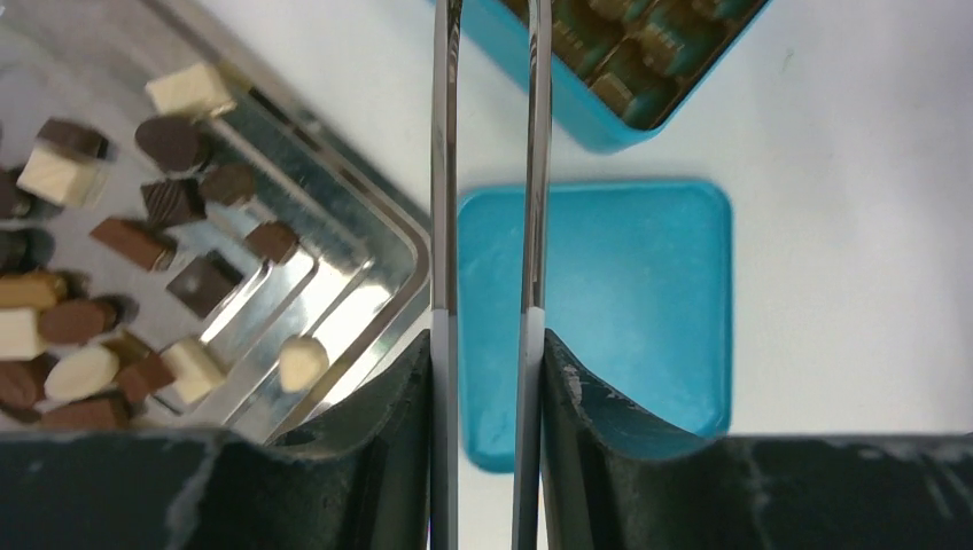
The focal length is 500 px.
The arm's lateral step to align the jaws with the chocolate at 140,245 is 19.2 centimetres left.
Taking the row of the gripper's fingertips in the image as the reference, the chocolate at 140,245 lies above it.
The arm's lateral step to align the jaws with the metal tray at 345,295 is 8.9 centimetres left.
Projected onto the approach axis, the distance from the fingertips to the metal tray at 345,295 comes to 10.7 centimetres.
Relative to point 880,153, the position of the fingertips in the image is lower.
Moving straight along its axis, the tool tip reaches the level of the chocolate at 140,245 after 10.5 centimetres.
